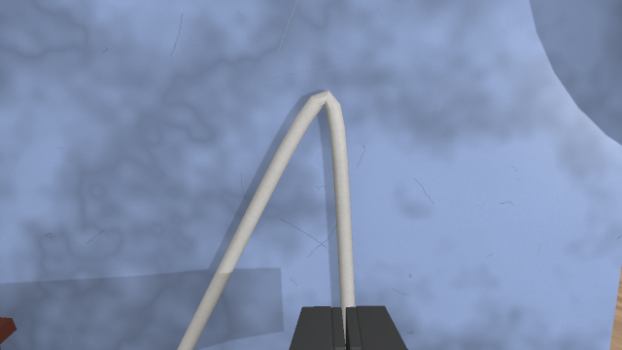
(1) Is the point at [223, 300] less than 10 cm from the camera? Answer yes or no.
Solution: no
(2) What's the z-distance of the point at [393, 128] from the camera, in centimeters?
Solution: Depth: 12.9 cm.
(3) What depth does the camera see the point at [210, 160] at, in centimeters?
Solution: 13.1 cm, roughly.
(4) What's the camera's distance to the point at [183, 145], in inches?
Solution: About 5.1 in.
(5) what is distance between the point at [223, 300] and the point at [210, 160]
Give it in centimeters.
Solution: 3.9 cm or so.
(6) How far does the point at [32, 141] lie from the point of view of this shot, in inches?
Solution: Somewhere near 5.1 in.
